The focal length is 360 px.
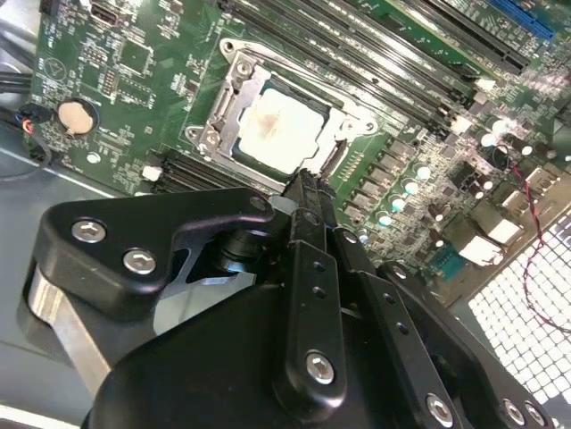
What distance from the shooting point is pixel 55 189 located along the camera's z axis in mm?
219

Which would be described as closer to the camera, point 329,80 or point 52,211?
point 52,211

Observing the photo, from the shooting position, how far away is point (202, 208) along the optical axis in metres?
0.095

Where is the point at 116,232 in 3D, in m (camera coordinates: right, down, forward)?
(-0.034, 0.004, 0.073)

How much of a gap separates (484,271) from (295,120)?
0.528 ft

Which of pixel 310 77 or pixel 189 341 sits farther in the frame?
pixel 310 77

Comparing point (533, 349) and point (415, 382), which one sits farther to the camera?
point (533, 349)

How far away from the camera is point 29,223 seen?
0.624 ft

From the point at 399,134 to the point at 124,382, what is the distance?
0.205 metres

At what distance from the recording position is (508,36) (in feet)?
0.618

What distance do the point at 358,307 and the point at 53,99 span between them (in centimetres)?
21.8

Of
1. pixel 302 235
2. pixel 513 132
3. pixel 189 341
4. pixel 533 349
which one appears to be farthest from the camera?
pixel 513 132

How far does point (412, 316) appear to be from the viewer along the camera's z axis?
10.5 cm

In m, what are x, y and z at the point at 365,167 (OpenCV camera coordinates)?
(0.053, -0.029, 0.230)

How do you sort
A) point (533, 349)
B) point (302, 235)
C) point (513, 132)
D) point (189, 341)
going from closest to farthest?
point (189, 341) < point (302, 235) < point (533, 349) < point (513, 132)

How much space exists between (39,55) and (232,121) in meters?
0.115

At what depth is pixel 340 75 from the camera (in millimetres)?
200

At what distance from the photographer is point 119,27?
0.626 ft

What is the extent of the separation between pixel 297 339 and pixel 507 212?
0.701ft

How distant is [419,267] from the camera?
27.1cm

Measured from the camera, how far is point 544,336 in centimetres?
18.5

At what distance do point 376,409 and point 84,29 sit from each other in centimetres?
22.5

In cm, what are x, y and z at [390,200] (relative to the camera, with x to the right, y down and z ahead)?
(7.2, -0.8, 23.9)
